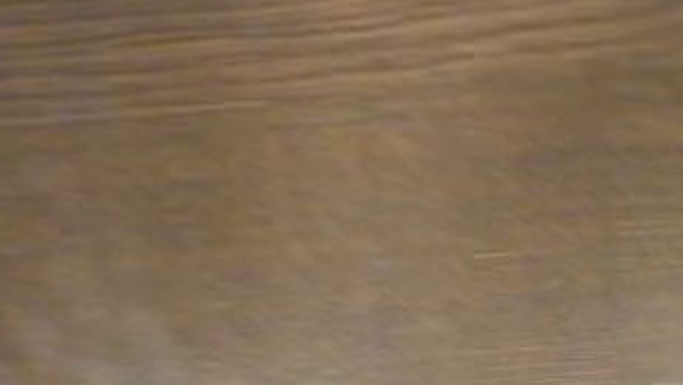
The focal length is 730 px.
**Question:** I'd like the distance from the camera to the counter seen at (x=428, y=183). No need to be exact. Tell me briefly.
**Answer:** It's 10 inches away.

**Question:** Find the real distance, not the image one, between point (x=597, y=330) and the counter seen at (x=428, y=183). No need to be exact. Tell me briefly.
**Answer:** Somewhere around 3 inches.

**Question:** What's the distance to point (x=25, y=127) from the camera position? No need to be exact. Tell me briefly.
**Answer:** The depth is 12 inches.

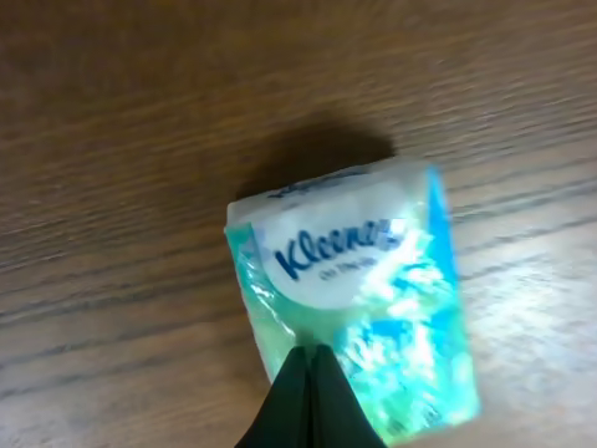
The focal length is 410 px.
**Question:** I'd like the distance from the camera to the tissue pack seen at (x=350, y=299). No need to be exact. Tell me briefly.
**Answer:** It's 4 inches away.

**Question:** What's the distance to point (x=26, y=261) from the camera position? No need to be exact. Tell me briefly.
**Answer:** The depth is 4 inches.

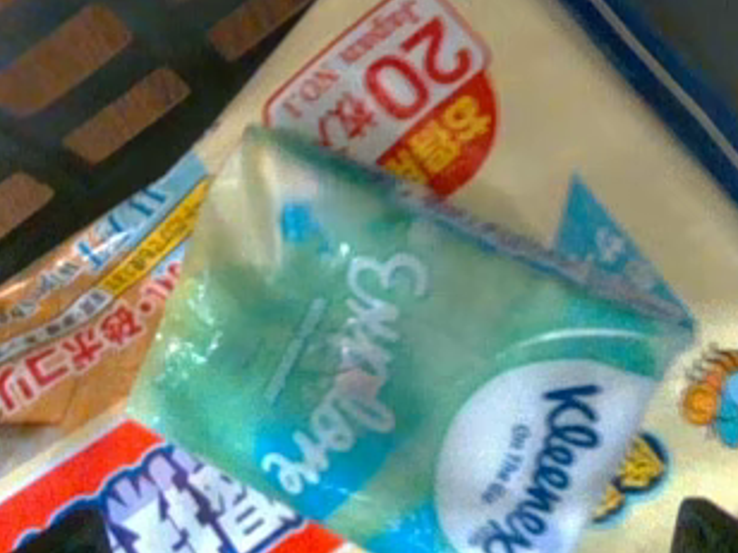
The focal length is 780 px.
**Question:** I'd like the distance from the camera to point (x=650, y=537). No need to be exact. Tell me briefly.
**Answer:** It's 5 inches away.

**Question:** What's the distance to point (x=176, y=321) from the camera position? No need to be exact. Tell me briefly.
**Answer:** The depth is 5 inches.

